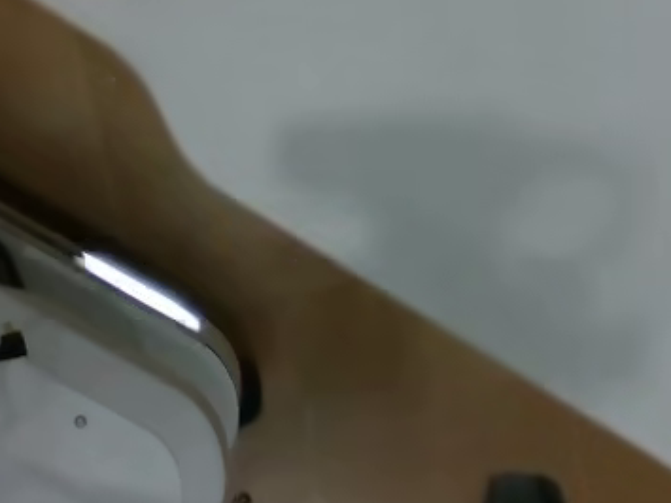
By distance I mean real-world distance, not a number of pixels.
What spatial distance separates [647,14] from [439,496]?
0.703ft

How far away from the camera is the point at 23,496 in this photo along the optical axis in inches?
17.80

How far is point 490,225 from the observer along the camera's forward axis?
1.537 feet

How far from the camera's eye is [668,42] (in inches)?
18.35

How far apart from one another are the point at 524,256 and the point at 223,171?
12.7cm

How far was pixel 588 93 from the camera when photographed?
0.466 meters

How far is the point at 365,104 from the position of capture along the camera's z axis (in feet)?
1.514

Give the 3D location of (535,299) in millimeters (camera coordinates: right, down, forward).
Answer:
(82, 20, 472)

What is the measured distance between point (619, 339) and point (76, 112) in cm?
23.8

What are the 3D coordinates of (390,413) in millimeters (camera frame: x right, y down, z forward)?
(22, 66, 472)

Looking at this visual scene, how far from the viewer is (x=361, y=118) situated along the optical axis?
0.462 meters

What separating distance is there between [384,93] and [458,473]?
0.159 meters

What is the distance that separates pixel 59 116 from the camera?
0.455 metres

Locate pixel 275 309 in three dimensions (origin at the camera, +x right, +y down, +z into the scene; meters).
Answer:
(-0.025, 0.023, 0.466)

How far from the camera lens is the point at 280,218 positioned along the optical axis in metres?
0.463

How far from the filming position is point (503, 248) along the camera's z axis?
0.470 meters

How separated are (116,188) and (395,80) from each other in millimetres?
120

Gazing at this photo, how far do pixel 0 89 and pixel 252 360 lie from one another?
0.478 feet
